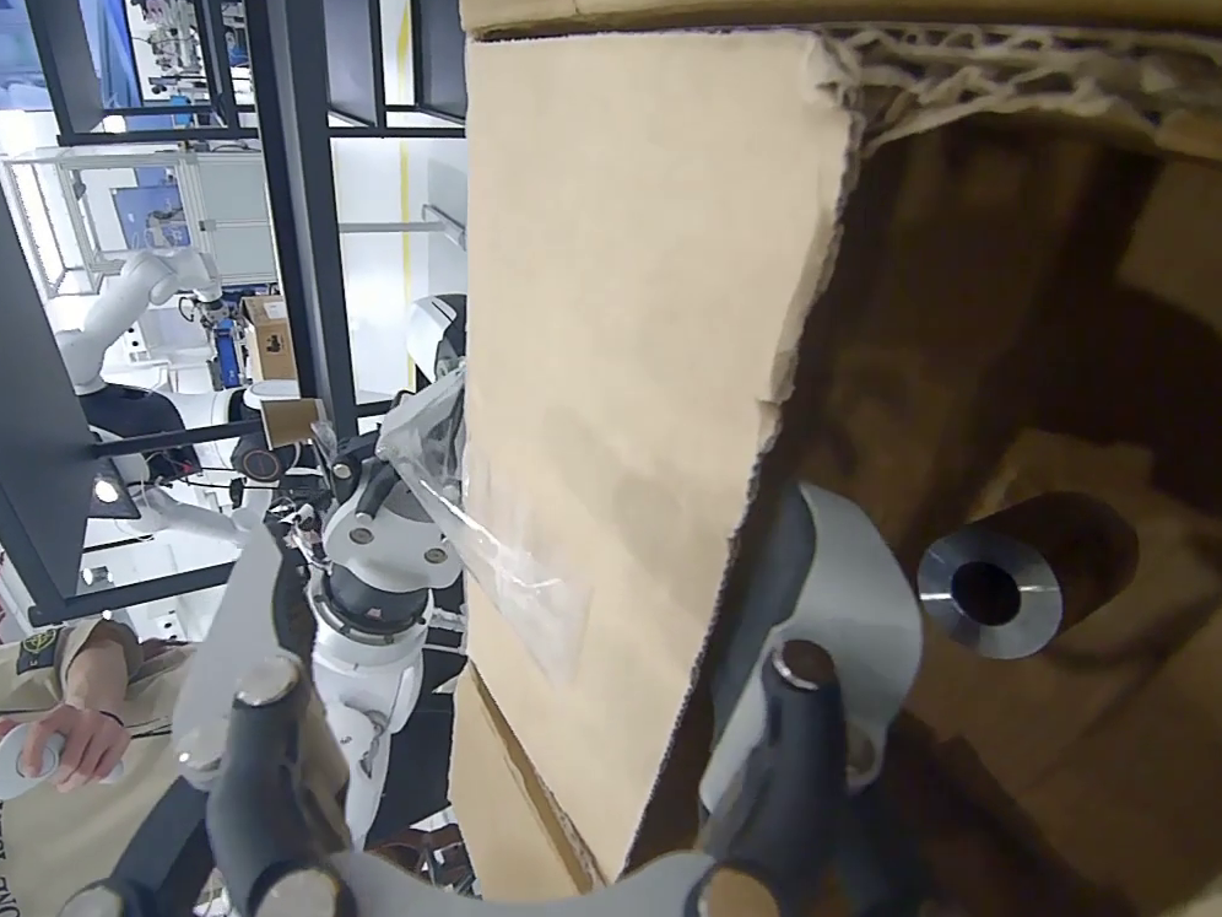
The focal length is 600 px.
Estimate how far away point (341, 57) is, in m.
1.331
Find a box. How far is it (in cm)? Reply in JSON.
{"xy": [972, 248], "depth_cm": 18.3}
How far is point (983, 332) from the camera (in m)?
0.189
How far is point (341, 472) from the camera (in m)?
0.287
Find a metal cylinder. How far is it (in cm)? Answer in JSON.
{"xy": [1010, 581], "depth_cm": 16.0}
